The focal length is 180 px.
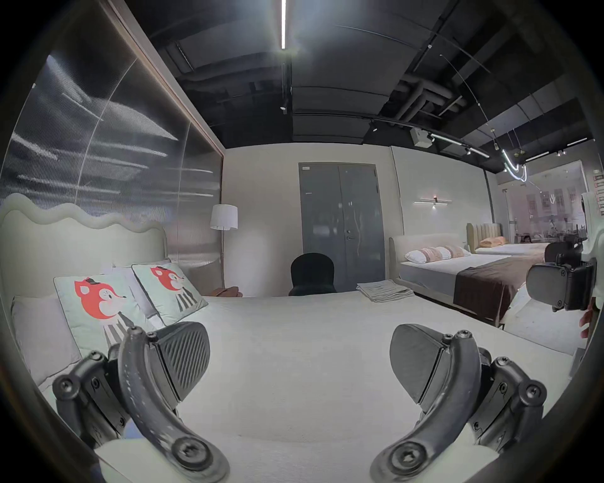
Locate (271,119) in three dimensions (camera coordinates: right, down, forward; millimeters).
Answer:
(-584, -2317, 2881)

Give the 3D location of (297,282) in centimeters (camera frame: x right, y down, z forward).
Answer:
(-5.2, 44.5, 190.1)

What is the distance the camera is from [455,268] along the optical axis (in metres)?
1.546

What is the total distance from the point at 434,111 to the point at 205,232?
542.8 cm

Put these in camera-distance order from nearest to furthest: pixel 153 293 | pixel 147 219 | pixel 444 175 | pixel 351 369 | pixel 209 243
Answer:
pixel 351 369 → pixel 153 293 → pixel 147 219 → pixel 209 243 → pixel 444 175

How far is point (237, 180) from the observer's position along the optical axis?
2.831 meters

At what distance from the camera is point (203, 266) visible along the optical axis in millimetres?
2114

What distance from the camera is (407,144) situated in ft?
10.006

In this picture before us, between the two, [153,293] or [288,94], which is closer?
[153,293]

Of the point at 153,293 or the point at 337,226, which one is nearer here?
the point at 153,293

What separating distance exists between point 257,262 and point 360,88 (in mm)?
2881

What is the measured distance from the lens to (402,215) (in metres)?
2.959

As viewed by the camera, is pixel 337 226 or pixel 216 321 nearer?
pixel 216 321

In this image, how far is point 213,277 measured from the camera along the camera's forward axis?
2359mm

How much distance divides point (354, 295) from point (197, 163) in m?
2.412

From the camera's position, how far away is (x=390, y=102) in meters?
2.576

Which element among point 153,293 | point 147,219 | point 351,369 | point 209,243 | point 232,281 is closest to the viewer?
point 351,369

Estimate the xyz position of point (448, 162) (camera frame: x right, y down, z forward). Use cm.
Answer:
(350.7, -188.4, 307.1)

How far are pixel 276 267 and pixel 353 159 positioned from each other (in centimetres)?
232.4

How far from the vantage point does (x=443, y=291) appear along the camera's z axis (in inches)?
62.22

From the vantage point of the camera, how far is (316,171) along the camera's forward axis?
291.7 cm

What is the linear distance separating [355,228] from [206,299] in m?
2.469

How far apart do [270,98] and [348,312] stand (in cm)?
364.6
